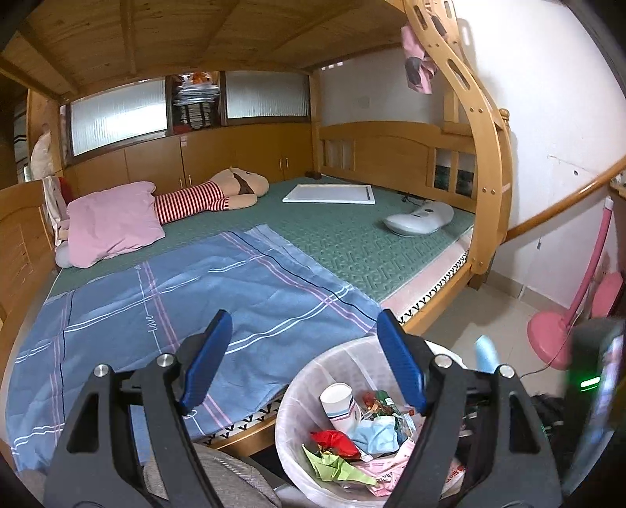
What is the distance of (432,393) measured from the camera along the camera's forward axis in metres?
0.065

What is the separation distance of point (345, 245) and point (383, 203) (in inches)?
20.98

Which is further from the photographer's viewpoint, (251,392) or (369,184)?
(369,184)

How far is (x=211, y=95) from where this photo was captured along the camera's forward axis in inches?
56.71

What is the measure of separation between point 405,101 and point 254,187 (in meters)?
1.065

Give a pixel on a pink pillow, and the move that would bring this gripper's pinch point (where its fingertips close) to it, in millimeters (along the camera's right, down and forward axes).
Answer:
[113,222], offset (-852, -164, 692)

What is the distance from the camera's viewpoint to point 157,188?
1312mm

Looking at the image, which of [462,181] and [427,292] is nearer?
[427,292]

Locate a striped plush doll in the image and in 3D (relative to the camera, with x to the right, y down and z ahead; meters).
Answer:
(213, 195), at (-0.491, -0.300, 1.216)

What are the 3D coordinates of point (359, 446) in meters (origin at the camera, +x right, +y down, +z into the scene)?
(0.084, 0.295, 0.265)

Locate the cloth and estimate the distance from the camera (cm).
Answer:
(486,354), 17.3 cm

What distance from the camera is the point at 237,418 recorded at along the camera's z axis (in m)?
0.282

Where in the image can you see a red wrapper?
(335, 437)

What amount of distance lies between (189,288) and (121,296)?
0.230m

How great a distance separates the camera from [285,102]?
164.0cm

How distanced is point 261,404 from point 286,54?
70.33 inches

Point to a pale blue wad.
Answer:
[376,431]

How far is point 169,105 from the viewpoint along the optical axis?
47.29 inches

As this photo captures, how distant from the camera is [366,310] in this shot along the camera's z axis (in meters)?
0.494

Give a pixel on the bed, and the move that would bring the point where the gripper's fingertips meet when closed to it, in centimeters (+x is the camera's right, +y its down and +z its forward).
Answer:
(344, 242), offset (13.7, -6.5, 67.6)

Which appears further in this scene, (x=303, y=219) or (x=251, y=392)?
(x=303, y=219)

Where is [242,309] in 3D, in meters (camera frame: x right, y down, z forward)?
(-0.136, 0.132, 0.516)

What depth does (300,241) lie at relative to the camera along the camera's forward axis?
830 mm
